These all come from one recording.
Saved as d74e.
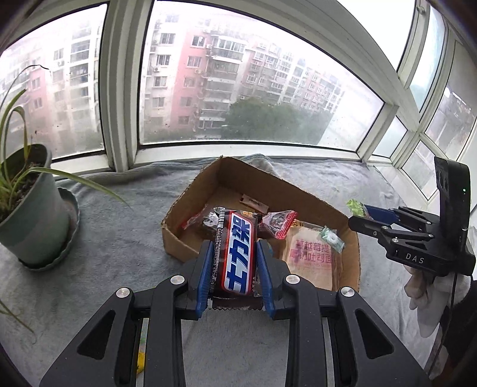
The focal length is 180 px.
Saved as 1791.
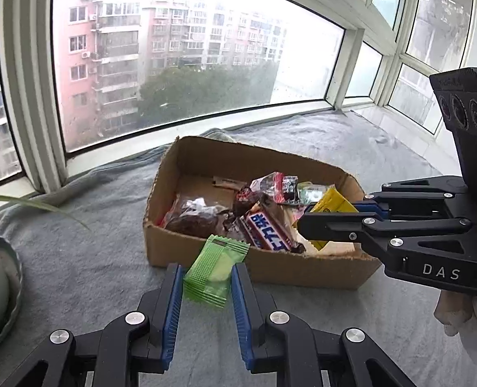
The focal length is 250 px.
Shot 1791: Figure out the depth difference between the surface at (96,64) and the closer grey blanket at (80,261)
About 0.051 m.
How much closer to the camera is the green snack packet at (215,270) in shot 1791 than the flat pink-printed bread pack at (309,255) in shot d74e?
0.096 m.
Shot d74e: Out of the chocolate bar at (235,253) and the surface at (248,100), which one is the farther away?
The surface at (248,100).
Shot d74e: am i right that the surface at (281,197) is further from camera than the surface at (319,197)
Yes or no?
No.
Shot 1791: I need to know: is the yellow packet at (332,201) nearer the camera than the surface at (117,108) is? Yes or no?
Yes.
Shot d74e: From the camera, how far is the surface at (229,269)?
About 0.096 m.
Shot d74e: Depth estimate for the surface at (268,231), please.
About 0.229 m.
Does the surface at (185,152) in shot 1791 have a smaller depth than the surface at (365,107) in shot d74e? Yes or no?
Yes.
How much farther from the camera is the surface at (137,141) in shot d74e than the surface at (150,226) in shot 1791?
0.109 m.
